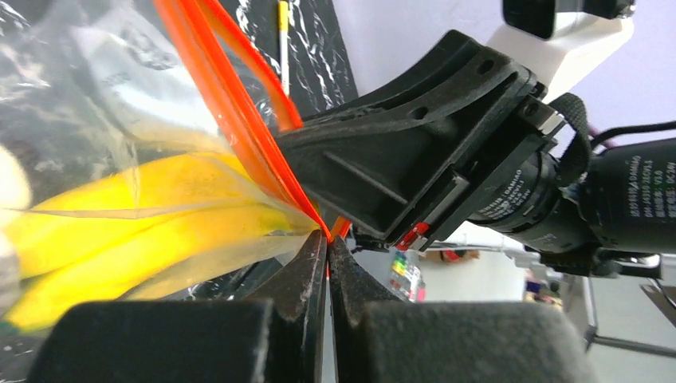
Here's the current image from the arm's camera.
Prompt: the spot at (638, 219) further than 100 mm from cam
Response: yes

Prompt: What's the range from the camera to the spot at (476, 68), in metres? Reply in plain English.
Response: Seen from the camera, the spot at (476, 68) lies at a depth of 0.147 m.

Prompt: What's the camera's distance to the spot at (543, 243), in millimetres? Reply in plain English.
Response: In camera coordinates, the spot at (543, 243) has a depth of 214 mm.

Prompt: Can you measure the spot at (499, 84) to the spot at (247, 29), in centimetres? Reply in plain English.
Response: The vector from the spot at (499, 84) to the spot at (247, 29) has a length of 38.7 cm.

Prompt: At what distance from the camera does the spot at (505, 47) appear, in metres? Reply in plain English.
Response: The spot at (505, 47) is at a depth of 0.168 m.

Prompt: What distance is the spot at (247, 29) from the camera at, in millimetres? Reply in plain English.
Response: Looking through the camera, the spot at (247, 29) is about 442 mm away.

